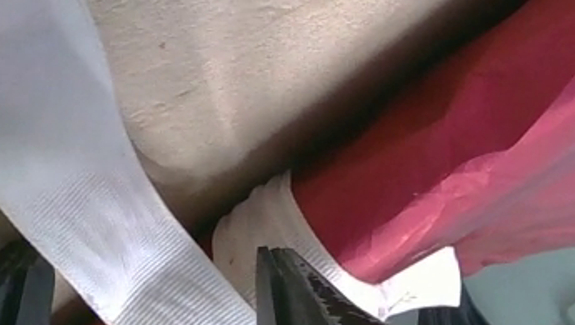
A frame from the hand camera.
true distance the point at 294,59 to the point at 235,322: 6.0cm.
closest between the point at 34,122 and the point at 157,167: The point at 34,122.
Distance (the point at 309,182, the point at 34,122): 7.8cm.
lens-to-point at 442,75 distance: 15.5cm.
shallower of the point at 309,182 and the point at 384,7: The point at 384,7.
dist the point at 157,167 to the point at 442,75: 6.2cm.
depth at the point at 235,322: 16.0cm.
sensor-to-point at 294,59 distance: 14.0cm.
